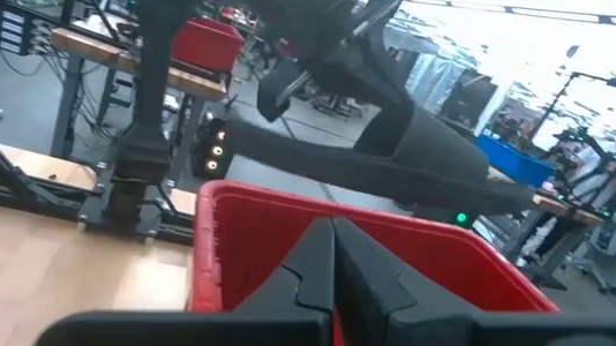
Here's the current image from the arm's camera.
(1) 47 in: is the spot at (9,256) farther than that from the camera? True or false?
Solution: false
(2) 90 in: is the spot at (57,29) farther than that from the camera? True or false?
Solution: false
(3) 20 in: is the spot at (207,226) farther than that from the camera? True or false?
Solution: false
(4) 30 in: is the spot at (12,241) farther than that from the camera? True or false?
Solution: false
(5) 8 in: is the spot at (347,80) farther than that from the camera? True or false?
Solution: true
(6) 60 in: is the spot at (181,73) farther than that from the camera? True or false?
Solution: true
